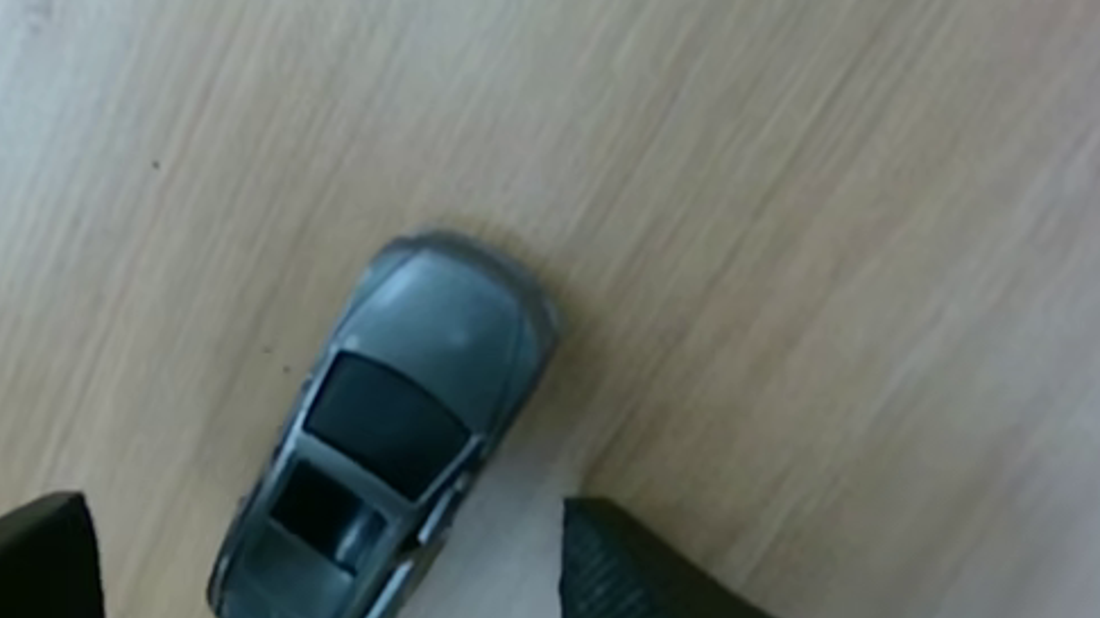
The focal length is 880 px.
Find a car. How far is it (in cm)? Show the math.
Location: (444, 336)
Edge pixels: (294, 406), (460, 502)
Span in pixels = √((460 - 294)² + (502 - 406)²) = 192 px
Physical span ≈ 2.2 cm
Depth = focal length · physical span / span in pixels = 880 · 2.2 / 192 = 10.1 cm
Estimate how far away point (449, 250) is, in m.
0.096
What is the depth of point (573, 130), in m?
0.096
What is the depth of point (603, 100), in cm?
9.5
